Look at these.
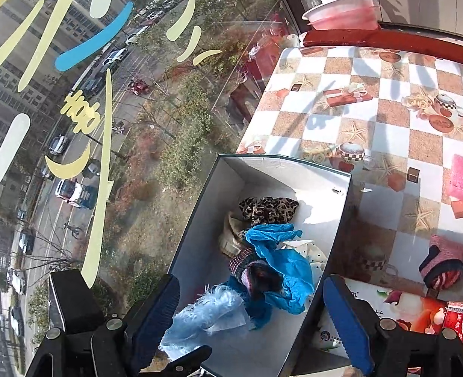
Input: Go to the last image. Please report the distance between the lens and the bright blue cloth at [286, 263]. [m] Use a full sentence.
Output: The camera is separated from the bright blue cloth at [286, 263] by 0.255 m.
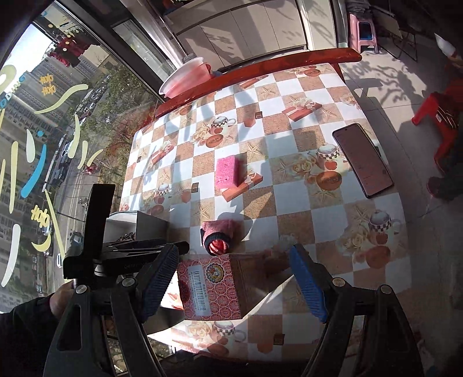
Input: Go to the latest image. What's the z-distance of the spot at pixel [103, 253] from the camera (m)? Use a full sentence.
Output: The spot at pixel [103, 253] appears at a camera distance of 0.152 m.
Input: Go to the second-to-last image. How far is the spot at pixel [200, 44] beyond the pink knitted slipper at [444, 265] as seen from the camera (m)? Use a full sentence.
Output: The spot at pixel [200, 44] is more remote from the camera than the pink knitted slipper at [444, 265] by 0.333 m.
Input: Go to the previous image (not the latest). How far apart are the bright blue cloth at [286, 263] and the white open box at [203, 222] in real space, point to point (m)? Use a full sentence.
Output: Taking depth into account, the bright blue cloth at [286, 263] and the white open box at [203, 222] are 0.150 m apart.
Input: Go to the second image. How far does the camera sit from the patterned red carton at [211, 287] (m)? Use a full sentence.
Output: From the lens, the patterned red carton at [211, 287] is about 0.181 m away.
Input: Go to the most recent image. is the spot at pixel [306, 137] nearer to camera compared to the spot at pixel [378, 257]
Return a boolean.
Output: False
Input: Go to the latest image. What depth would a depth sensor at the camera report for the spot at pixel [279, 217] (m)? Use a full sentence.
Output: Relative to the camera, the spot at pixel [279, 217] sits at a depth of 0.328 m.
